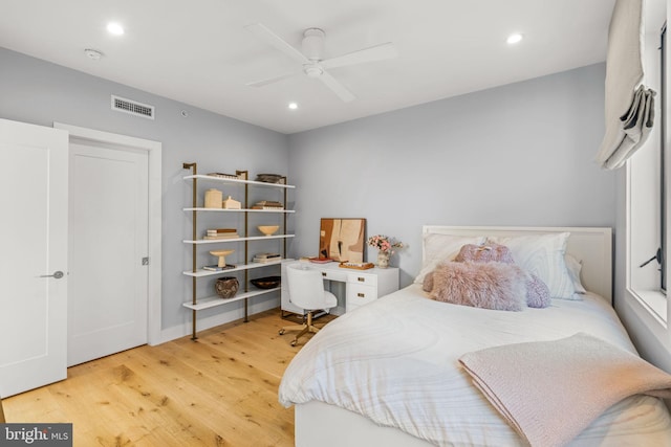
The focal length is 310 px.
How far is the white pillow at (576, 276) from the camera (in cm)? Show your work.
Endpoints: (571, 255), (580, 294)
True span: about 31.9 cm
Apparent span = sqrt((580 - 571)^2 + (294 - 255)^2) = 40 px
Depth = focal length * true span / apparent span = 310 * 31.9 / 40 = 247.2 cm
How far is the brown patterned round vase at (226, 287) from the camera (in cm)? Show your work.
Endpoints: (214, 286), (239, 286)
True span: about 29.6 cm
Apparent span = 239 - 214 = 25 px
Depth = focal length * true span / apparent span = 310 * 29.6 / 25 = 367.0 cm
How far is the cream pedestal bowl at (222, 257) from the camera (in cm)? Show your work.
Endpoints: (209, 252), (233, 252)
True span: about 28.0 cm
Apparent span = 233 - 209 = 24 px
Depth = focal length * true span / apparent span = 310 * 28.0 / 24 = 361.7 cm
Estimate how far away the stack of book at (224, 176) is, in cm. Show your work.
Endpoints: (207, 174), (242, 178)
True span: about 42.2 cm
Apparent span = sqrt((242 - 207)^2 + (178 - 174)^2) = 35 px
Depth = focal length * true span / apparent span = 310 * 42.2 / 35 = 373.8 cm
